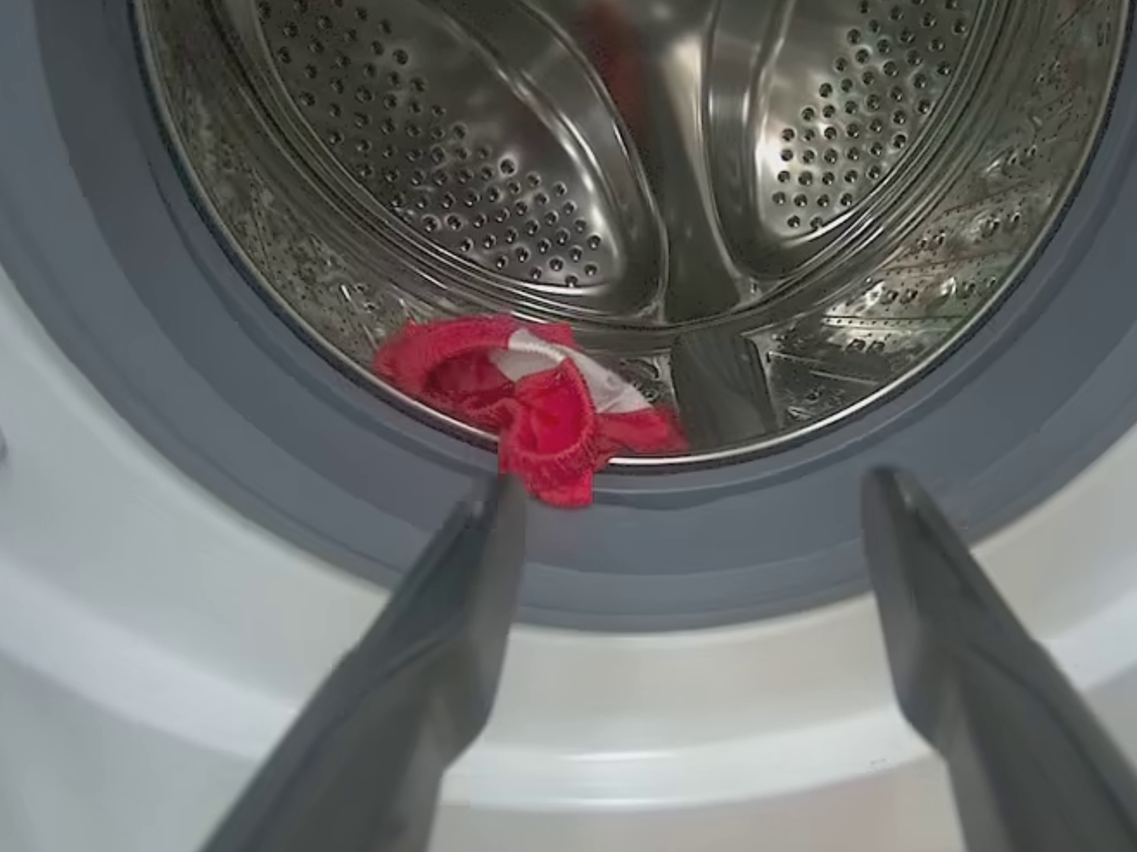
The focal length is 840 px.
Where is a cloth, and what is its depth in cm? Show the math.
Location: (495, 370)
Opposite edges: (498, 442), (575, 344)
Size in the image = sqrt((575 - 498)^2 + (442 - 344)^2) = 125 px
True size: about 5.0 cm
Depth = focal length * true size / size in the image = 840 * 5.0 / 125 = 33.6 cm
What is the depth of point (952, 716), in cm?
7.6
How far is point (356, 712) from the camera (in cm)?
7.4
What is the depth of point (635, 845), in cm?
34.9
